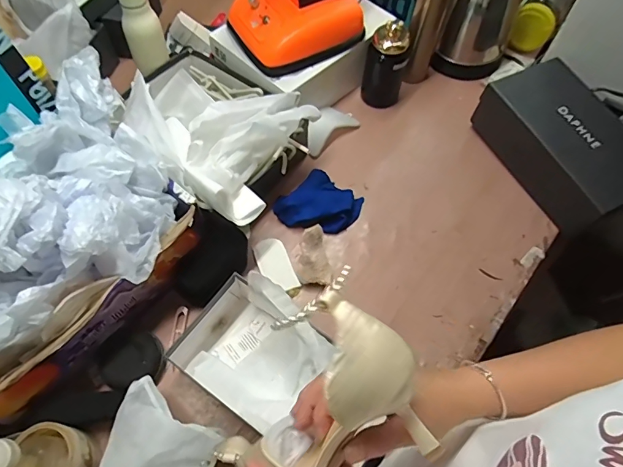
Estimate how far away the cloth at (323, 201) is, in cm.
76.4
